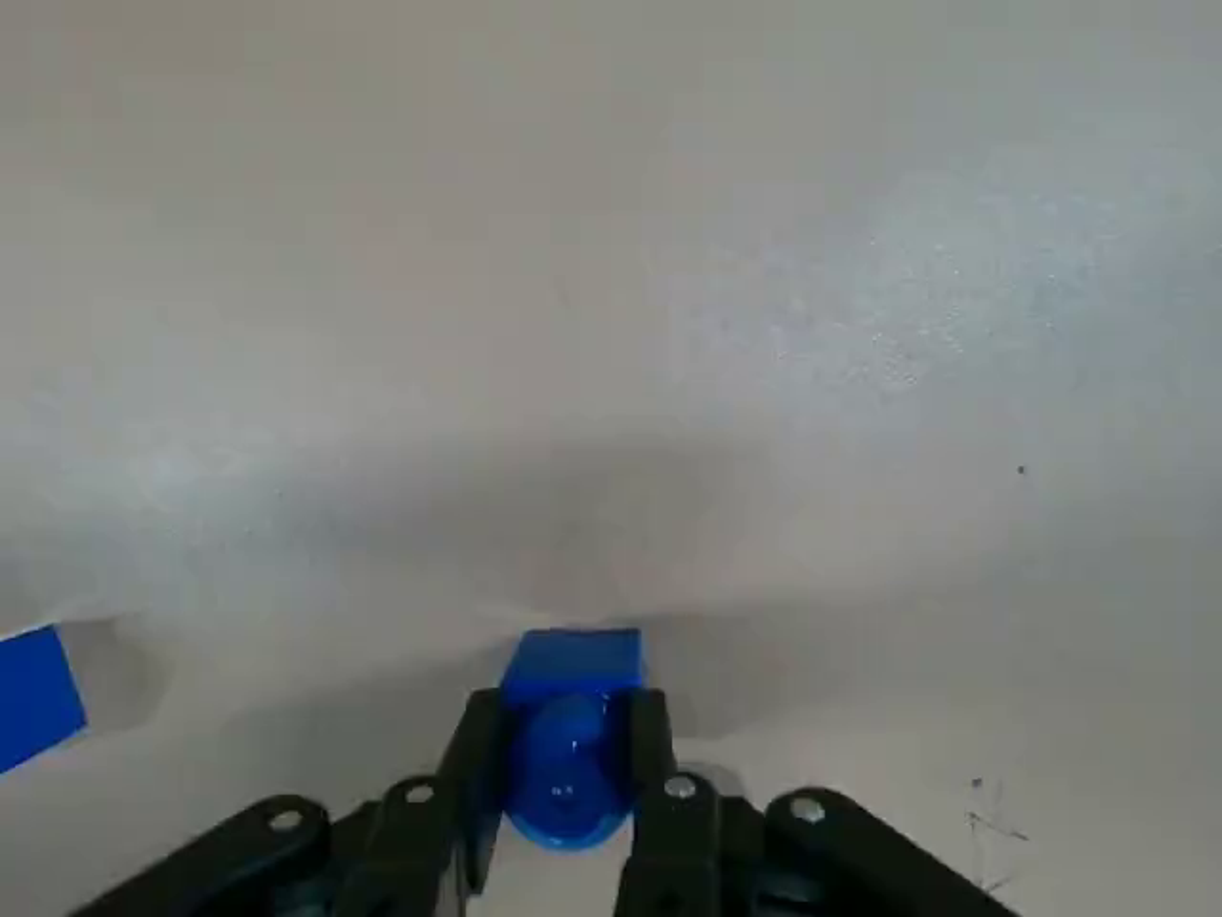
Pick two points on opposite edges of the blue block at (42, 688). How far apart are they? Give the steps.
Physical span ≈ 3.2 cm
Edges: (42, 627), (42, 749)
Apparent span = 749 - 627 = 122 px
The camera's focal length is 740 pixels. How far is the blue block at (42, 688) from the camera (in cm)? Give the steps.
Distance = focal length · physical span / apparent span = 740 · 3.2 / 122 = 19.4 cm
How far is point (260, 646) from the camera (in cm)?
20.1
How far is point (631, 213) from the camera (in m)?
0.187
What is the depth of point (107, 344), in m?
0.199
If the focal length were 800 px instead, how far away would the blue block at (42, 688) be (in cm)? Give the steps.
Distance = focal length · physical span / apparent span = 800 · 3.2 / 122 = 21.0 cm
